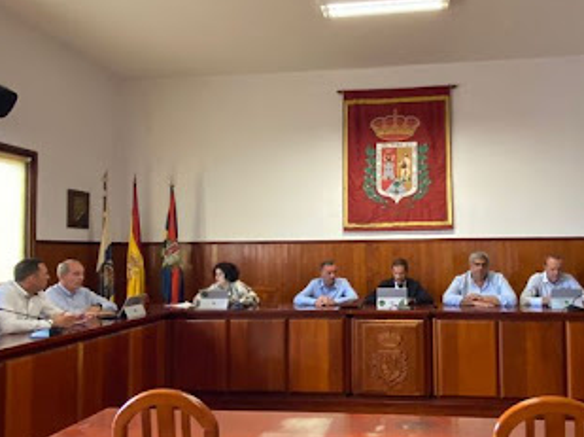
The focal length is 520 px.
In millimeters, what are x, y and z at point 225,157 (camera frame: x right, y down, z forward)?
(-679, -664, 5949)

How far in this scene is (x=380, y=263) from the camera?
5455 mm

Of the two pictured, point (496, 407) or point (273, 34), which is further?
point (273, 34)

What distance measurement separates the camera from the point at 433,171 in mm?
5334

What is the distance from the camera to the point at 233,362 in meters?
4.25

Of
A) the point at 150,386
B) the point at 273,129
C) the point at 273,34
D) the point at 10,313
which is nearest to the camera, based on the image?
the point at 10,313

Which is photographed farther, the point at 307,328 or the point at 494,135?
the point at 494,135

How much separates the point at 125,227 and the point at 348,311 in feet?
10.5

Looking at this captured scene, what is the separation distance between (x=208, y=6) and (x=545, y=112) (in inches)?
134

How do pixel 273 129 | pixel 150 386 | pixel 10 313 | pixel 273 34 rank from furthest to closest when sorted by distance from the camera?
pixel 273 129 > pixel 273 34 > pixel 150 386 > pixel 10 313

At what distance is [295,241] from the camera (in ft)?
18.7

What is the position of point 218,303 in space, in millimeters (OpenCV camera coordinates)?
(-575, 713, 4444)

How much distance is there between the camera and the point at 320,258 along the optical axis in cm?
564

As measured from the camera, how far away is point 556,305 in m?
3.70

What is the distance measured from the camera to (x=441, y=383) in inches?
148

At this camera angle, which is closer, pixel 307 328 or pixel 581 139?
pixel 307 328

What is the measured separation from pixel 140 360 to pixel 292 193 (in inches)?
98.1

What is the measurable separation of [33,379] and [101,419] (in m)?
1.16

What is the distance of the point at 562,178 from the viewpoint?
196 inches

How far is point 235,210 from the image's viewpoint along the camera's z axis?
5909mm

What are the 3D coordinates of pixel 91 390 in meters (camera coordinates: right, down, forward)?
(-1.18, 1.05, 3.36)

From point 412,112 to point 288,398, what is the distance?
316cm

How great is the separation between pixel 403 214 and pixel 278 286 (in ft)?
5.16
